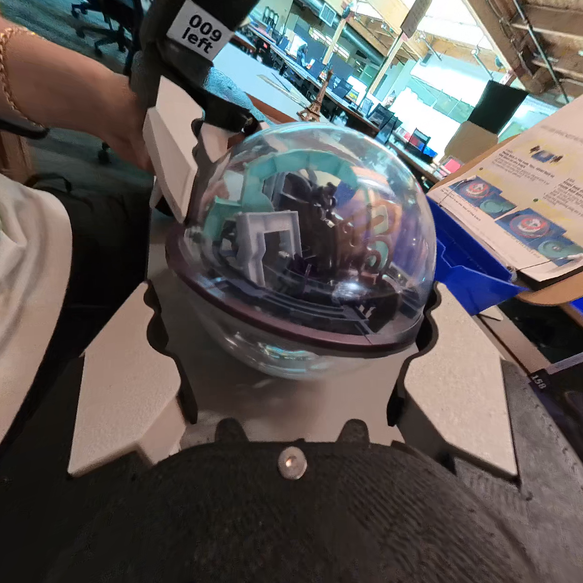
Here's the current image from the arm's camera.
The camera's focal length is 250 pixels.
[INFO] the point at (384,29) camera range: 499.1 cm
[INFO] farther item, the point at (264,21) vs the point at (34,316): The point at (264,21)
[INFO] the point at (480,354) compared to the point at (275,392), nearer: The point at (480,354)
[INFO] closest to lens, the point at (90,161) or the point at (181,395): The point at (181,395)
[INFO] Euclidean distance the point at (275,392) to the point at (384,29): 745.7 cm
